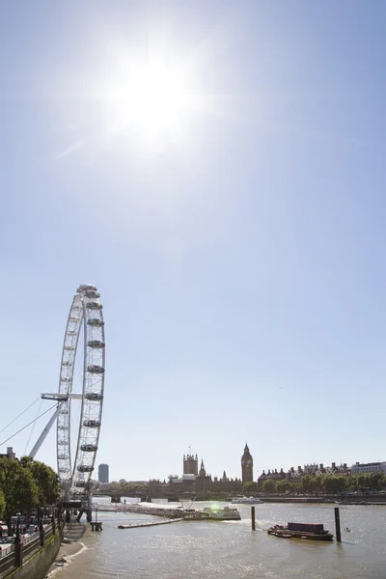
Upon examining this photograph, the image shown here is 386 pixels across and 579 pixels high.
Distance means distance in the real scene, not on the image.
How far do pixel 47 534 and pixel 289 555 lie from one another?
2312 centimetres

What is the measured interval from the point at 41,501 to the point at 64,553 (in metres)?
11.5

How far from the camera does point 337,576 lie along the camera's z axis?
4272 cm

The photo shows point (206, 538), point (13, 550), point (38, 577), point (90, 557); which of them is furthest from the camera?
point (206, 538)

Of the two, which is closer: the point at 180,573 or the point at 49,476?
the point at 180,573

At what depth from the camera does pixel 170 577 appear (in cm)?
4328

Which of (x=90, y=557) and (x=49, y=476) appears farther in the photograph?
(x=49, y=476)

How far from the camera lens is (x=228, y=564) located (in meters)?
49.7

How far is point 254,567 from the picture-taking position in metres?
47.2

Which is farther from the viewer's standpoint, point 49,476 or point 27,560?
point 49,476

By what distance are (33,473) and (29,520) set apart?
5501 millimetres

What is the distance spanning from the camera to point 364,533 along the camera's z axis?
236 ft

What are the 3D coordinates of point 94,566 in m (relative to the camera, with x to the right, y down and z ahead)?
(-8.63, 24.20, 48.50)

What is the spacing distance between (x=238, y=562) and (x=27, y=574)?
2323 centimetres

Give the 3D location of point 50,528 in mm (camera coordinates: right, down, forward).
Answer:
(-14282, 23964, 55781)

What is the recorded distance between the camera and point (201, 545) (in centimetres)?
6456

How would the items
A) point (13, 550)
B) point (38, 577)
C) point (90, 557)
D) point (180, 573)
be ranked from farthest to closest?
point (90, 557), point (180, 573), point (38, 577), point (13, 550)

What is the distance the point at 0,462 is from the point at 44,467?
60.7 ft

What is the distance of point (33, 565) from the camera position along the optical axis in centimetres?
3625

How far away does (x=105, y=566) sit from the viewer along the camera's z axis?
160 feet

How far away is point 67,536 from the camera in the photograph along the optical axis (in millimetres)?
76312

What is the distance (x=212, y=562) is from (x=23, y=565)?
920 inches

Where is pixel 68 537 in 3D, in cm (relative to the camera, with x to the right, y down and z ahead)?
(-1692, 3350, 7525)
